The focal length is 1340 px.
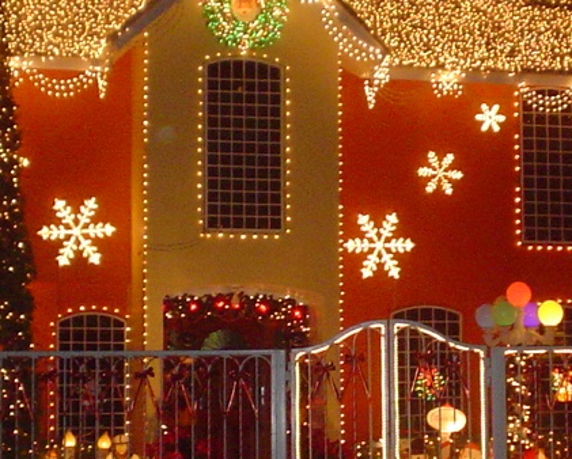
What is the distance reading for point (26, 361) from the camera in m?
12.5

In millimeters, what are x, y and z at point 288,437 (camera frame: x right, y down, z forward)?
(24, 1922, 12399)

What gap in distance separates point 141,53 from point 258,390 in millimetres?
7807

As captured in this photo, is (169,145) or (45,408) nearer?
(45,408)

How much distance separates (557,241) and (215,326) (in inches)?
224

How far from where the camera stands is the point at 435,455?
45.0ft

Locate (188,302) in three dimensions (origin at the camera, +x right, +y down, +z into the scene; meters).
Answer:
(-1.37, 1.01, 18.68)

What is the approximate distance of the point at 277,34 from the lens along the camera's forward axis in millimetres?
18965

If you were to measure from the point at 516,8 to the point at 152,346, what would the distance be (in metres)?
8.17

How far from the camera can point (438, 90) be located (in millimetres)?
20363

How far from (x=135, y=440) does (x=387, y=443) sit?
3.68 m

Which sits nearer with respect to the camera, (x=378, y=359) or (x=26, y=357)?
(x=26, y=357)

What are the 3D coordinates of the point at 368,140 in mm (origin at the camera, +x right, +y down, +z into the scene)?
(1238, -1331, 20046)

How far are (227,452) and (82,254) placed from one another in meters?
7.16

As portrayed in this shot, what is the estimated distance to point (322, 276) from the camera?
62.3 ft

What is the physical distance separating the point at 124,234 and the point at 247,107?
2.52 metres

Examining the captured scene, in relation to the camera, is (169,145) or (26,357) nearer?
(26,357)

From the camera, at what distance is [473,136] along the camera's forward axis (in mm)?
20570

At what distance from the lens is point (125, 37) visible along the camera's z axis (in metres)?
18.2

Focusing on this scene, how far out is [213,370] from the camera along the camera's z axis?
12924 mm

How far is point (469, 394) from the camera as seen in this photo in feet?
41.3
